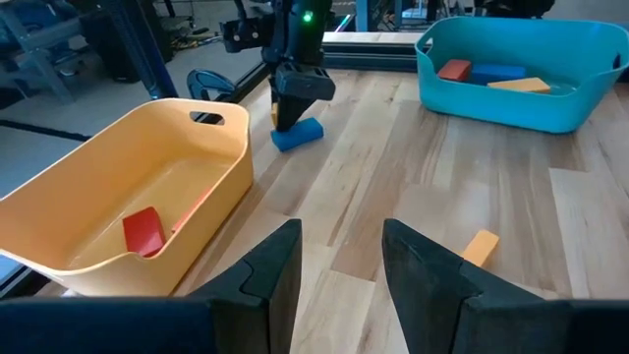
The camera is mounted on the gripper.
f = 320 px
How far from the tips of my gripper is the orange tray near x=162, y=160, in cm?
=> 32.7 cm
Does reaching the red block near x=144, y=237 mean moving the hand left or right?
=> left
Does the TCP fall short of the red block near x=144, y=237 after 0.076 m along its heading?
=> yes
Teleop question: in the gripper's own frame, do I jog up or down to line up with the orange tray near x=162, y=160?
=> down
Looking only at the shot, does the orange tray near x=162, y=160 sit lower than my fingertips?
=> no
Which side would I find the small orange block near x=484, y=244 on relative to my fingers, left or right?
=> right
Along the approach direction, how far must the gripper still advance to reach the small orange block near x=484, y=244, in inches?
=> 3.9 in
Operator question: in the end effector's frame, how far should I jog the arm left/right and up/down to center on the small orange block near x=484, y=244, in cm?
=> right 10.8 cm; down 6.4 cm
